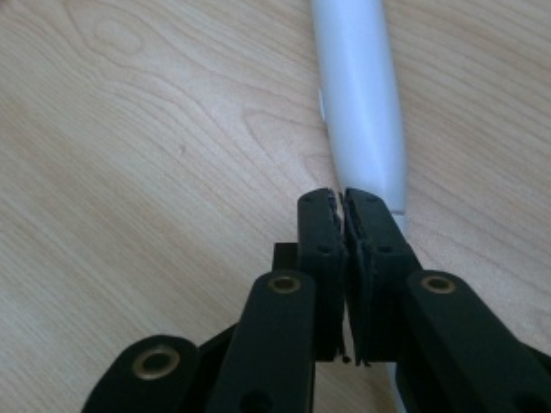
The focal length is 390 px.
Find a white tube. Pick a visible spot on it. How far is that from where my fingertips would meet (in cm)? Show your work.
Where the fingertips would meet: at (334, 225), depth ≈ 11.2 cm
White tube: at (359, 89), depth ≈ 12.8 cm
Forward = object depth − fingertip depth = 12.8 − 11.2 = 1.6 cm
Right of the fingertips ≈ 1.0 cm
Down from the fingertips ≈ -4.3 cm
Straight-line distance = √(forward² + right² + down²) = √(1.6² + 1.0² + (-4.3)²) = 4.7 cm
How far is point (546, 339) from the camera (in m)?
0.12
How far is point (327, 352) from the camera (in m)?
0.08
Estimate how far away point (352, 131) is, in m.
0.13
